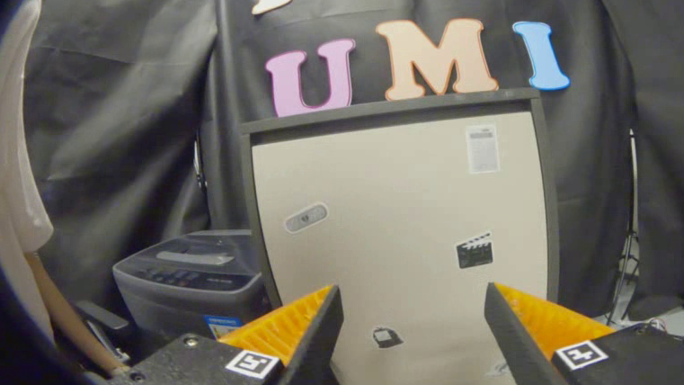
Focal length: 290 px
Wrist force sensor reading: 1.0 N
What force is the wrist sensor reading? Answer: The wrist force sensor reads 1.0 N.
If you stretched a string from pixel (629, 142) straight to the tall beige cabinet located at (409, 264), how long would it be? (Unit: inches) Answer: 36.8in
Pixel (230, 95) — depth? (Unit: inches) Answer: 32.3in
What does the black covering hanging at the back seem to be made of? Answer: Fabric or plastic sheeting
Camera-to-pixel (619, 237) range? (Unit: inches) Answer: 24.5in
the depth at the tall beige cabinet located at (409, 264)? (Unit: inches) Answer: 10.3in
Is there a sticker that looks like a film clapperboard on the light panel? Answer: Yes, there is a black clapperboard sticker on the panel.
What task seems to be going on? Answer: The gripper seems to be facing a light panel with stickers on it, with its jaws open, but the exact task isn't clear.
